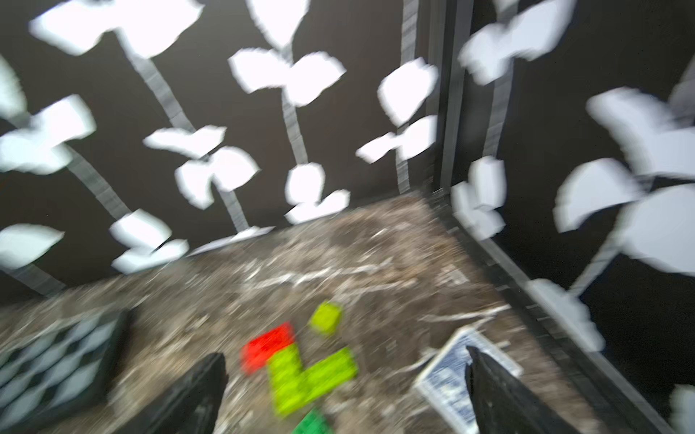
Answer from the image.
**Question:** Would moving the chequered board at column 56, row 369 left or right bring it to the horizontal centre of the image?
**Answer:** Right.

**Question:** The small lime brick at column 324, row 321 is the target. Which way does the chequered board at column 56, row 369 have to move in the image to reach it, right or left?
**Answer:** Right.

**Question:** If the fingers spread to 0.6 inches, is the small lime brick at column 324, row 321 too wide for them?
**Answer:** Yes.

